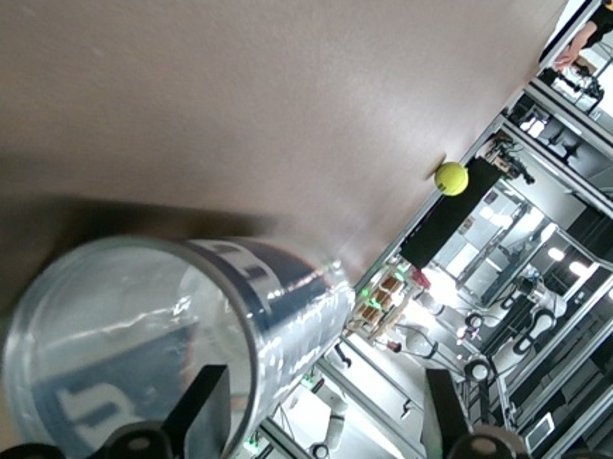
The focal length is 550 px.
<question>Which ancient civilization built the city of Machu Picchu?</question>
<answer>Machu Picchu was built by the Inca civilization.</answer>
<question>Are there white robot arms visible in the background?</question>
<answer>Yes, there are</answer>
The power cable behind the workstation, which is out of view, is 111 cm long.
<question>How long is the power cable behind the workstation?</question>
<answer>111 cm</answer>
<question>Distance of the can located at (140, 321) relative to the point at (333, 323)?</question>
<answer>9.1cm</answer>
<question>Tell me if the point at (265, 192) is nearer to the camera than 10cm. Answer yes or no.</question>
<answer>no</answer>
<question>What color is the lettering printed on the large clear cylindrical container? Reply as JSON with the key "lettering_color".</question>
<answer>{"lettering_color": "white"}</answer>
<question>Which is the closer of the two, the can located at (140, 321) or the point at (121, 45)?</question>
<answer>the point at (121, 45)</answer>
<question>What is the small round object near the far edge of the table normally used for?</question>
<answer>Playing tennis</answer>
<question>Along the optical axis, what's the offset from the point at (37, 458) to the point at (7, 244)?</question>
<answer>3.0cm</answer>
